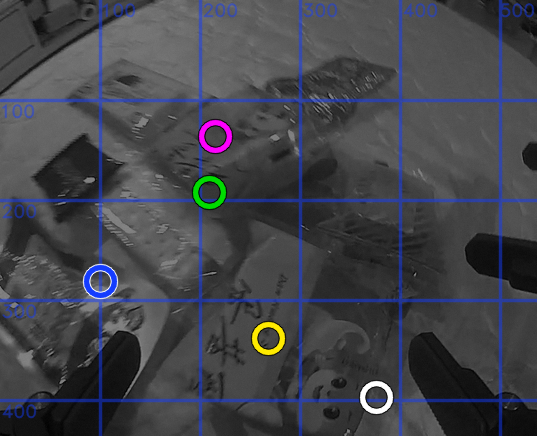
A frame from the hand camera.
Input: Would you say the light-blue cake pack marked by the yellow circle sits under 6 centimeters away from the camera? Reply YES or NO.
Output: NO.
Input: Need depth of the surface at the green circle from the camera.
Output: 14.0 centimeters.
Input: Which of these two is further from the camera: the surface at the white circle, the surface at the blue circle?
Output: The surface at the blue circle.
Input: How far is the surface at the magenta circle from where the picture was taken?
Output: 15.4 centimeters.
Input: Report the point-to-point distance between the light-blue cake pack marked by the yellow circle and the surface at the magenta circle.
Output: 9.9 centimeters.
